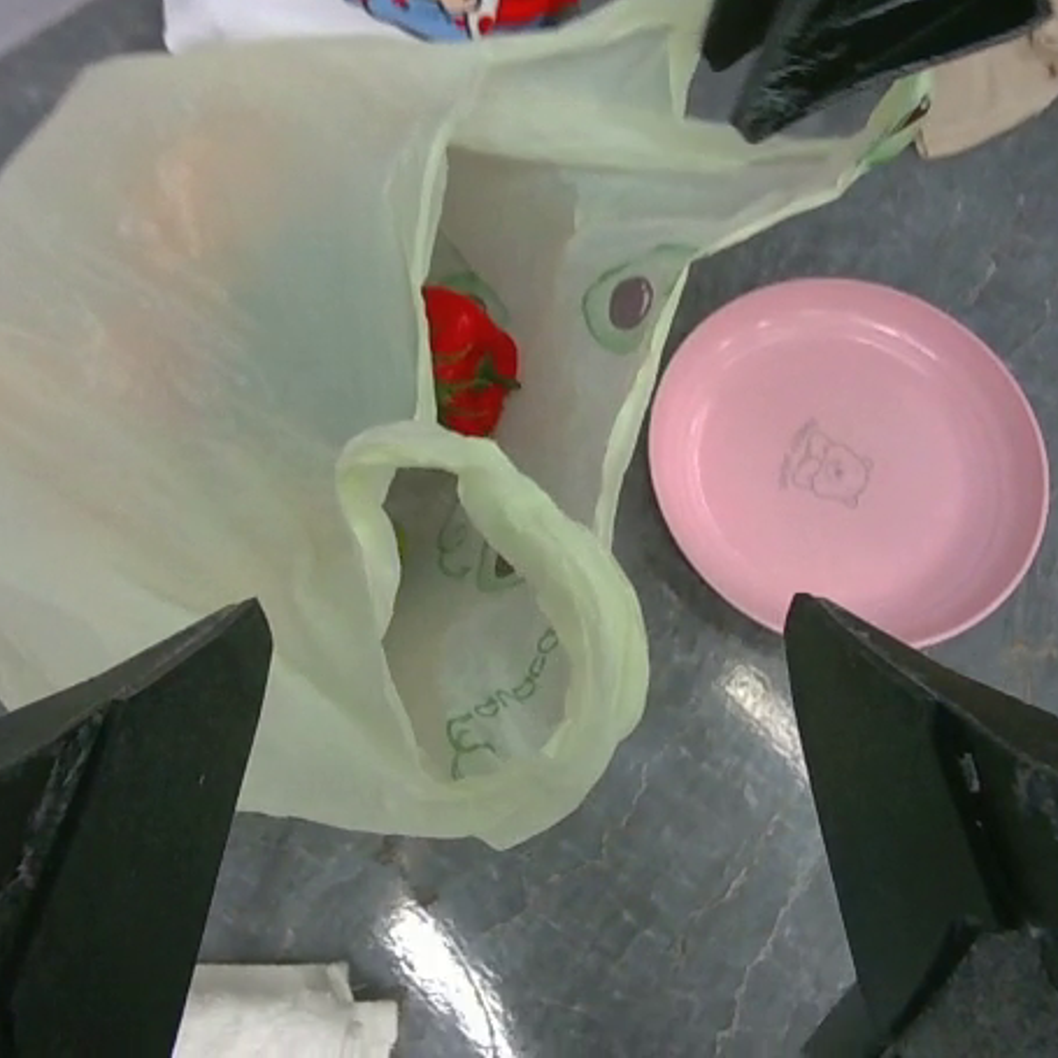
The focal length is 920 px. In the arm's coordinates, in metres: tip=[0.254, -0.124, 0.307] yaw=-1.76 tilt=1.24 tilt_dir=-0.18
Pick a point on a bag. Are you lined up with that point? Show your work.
Bag: pixel (98, 324)
Where the gripper would land if lowered straight down: (543, 732)
Offset right in the image ≈ -0.176 m
Offset up in the image ≈ 0.159 m
Image right, in the arm's axes = (cos(yaw), sin(yaw)) = (cos(-1.76), sin(-1.76)) = (-0.188, -0.982)
Image up, in the arm's axes = (-sin(yaw), cos(yaw)) = (0.982, -0.188)
Move = offset right × image right + offset up × image up = -0.176 × (-0.188, -0.982) + 0.159 × (0.982, -0.188) = (0.189, 0.143) m
Goal = tip + move = (0.254, -0.124) + (0.189, 0.143) = (0.443, 0.019) m
Length of the move = √(0.189² + 0.143²) = 0.237 m
Lined up (within 0.02 m)? 0.237 ≥ 0.02, so no
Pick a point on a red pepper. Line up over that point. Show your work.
Red pepper: pixel (477, 359)
Where the gripper would land if lowered straight down: (543, 732)
Offset right in the image ≈ -0.032 m
Offset up in the image ≈ 0.185 m
Image right, in the arm's axes = (cos(yaw), sin(yaw)) = (cos(-1.76), sin(-1.76)) = (-0.188, -0.982)
Image up, in the arm's axes = (-sin(yaw), cos(yaw)) = (0.982, -0.188)
Move = offset right × image right + offset up × image up = -0.032 × (-0.188, -0.982) + 0.185 × (0.982, -0.188) = (0.188, -0.003) m
Goal = tip + move = (0.254, -0.124) + (0.188, -0.003) = (0.442, -0.127) m
Length of the move = √(0.188² + (-0.003)²) = 0.188 m
Lined up before the move (within 0.02 m)? 0.188 ≥ 0.02, so no
